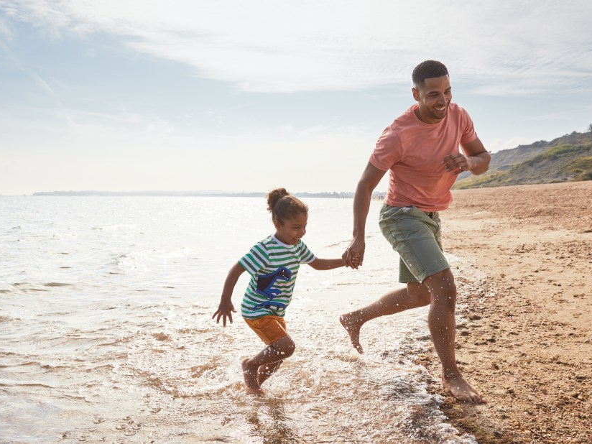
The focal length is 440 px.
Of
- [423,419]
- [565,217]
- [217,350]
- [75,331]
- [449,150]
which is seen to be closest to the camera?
[423,419]

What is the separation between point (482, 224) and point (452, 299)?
46.8 ft

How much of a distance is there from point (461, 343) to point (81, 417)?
315 centimetres

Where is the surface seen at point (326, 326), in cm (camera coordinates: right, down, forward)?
(36, 123, 512)

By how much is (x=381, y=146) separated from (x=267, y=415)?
2.05 meters

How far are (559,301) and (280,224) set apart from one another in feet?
12.1

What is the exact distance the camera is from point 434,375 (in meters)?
3.36

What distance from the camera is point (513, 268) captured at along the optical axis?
717cm

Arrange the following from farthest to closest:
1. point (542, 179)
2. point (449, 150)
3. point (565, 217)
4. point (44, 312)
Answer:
point (542, 179)
point (565, 217)
point (44, 312)
point (449, 150)

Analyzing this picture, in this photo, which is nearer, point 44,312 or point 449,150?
point 449,150

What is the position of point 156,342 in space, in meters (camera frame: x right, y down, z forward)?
(-1.52, 1.32, 4.85)

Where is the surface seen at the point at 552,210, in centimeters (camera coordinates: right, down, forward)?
(943, -41, 1586)

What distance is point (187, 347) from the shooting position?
15.2ft

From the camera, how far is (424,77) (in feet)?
10.2

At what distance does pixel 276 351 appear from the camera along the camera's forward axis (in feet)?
10.8

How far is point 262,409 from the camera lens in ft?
10.2

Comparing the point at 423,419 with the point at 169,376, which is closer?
the point at 423,419

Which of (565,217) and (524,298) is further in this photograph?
(565,217)

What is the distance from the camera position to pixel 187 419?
2.99m

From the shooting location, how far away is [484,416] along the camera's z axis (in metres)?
2.67

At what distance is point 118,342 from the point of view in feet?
16.1

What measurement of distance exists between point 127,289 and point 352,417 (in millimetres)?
6195

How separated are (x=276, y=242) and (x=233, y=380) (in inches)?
50.9
